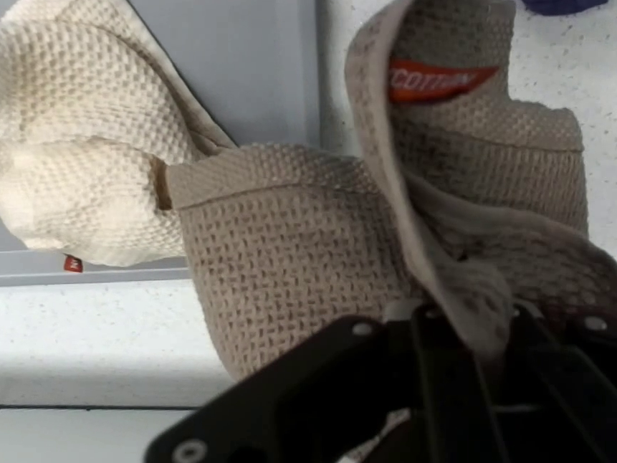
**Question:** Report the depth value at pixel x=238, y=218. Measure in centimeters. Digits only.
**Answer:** 16.0

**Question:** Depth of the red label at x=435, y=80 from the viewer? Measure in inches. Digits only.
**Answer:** 6.1

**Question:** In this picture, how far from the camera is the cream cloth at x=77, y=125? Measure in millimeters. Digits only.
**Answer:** 274

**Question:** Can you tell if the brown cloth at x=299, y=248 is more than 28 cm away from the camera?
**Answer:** no

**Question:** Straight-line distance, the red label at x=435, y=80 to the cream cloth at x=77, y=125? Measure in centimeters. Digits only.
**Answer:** 19.5

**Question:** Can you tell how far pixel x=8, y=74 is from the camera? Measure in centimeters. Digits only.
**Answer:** 26.0

